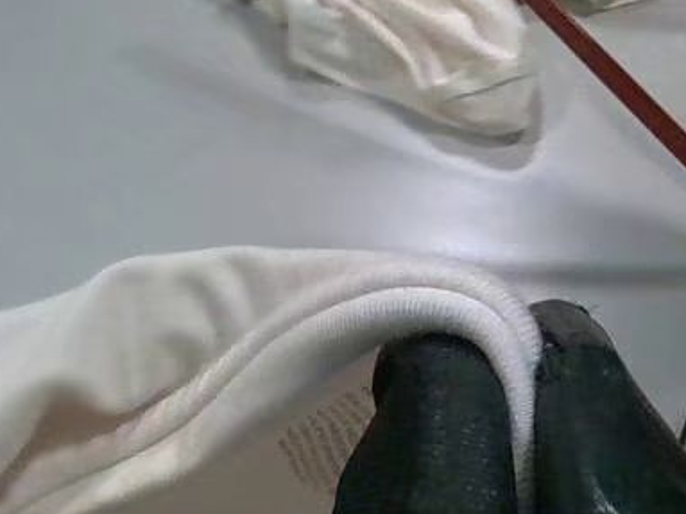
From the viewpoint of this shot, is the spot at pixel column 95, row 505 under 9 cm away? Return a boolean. false
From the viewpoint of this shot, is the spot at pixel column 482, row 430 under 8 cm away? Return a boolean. true
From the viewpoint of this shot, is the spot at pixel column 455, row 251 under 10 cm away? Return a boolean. false
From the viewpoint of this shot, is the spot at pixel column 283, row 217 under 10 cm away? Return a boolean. false
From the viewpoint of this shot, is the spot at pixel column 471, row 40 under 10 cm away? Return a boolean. false
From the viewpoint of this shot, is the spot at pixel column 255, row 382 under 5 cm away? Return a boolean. false
